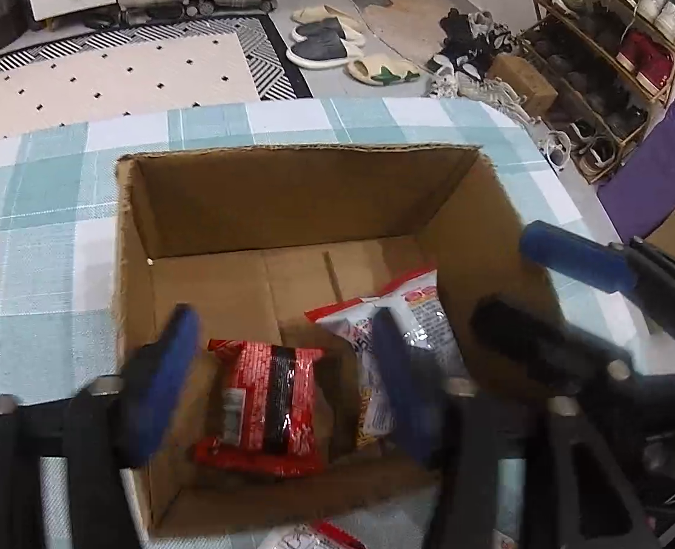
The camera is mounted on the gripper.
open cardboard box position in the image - (295, 199)
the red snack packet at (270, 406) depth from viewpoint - 22.1 cm
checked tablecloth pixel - (10, 260)
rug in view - Yes
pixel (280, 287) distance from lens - 28.2 cm
